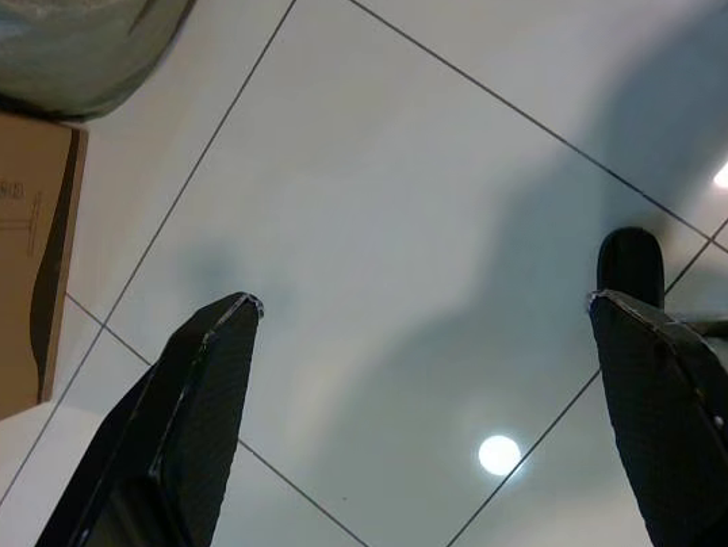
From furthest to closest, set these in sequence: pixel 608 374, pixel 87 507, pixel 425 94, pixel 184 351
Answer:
pixel 425 94
pixel 608 374
pixel 184 351
pixel 87 507

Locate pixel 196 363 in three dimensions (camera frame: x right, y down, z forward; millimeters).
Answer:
(-24, 13, 82)

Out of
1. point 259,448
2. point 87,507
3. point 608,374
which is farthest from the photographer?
point 259,448

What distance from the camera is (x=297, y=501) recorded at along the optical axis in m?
0.801

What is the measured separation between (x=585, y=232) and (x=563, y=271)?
0.053 meters

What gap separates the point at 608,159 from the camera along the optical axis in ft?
2.047

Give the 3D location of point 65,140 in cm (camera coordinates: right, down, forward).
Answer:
(-42.0, -18.8, 78.1)

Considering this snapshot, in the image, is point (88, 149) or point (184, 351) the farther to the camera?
point (88, 149)

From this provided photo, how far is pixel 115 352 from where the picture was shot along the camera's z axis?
0.855 meters

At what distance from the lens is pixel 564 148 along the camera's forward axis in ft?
2.084

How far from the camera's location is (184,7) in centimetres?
69.8

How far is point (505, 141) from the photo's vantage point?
65.1 centimetres

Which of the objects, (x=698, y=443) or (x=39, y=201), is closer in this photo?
(x=698, y=443)

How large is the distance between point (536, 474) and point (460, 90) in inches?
19.20

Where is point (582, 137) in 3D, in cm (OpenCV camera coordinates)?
(25.5, -16.0, 63.0)

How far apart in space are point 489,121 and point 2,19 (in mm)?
528

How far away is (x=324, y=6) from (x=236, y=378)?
701mm

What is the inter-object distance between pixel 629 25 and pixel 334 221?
42.3 cm

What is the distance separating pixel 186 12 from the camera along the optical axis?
0.746m

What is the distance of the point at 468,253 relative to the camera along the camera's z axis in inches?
26.84

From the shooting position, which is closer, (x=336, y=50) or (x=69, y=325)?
(x=336, y=50)

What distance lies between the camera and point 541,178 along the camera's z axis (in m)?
0.645

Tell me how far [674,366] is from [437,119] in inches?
24.57
